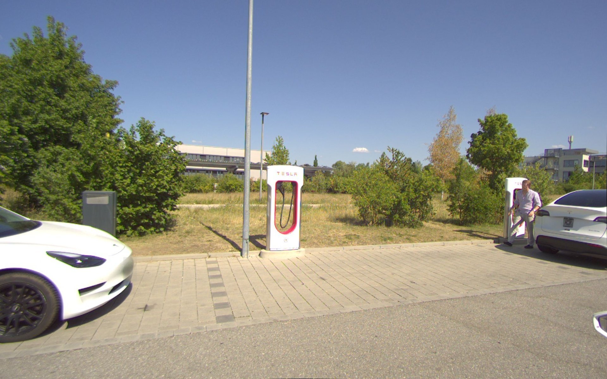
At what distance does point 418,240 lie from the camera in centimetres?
804

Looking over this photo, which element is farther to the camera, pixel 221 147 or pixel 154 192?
pixel 221 147

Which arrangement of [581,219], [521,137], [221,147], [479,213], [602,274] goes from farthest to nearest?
[221,147], [521,137], [479,213], [581,219], [602,274]

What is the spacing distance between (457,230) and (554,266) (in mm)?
3418

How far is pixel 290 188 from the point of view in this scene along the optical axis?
644cm

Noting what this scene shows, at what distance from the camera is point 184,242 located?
6.63m

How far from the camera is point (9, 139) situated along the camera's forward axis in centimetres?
787

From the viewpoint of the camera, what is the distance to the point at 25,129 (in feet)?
27.8

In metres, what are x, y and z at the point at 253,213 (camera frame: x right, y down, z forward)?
(-1.94, 0.78, 11.44)

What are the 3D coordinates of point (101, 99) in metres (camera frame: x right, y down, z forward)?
(-6.08, -2.63, 9.26)

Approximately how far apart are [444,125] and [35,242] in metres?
35.3

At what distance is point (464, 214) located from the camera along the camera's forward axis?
1146 centimetres

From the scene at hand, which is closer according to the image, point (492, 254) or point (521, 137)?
point (492, 254)

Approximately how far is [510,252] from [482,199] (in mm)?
4408

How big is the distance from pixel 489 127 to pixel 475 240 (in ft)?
36.1

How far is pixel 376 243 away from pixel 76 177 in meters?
7.17

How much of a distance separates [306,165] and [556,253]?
150ft

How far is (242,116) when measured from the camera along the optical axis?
621 cm

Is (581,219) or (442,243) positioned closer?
(581,219)

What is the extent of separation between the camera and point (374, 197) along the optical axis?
9.41 metres

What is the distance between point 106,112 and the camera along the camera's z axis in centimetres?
1016

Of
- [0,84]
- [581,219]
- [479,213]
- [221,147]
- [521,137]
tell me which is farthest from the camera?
[221,147]

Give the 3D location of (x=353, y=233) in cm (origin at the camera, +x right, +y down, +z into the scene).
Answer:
(129, 107, 833)
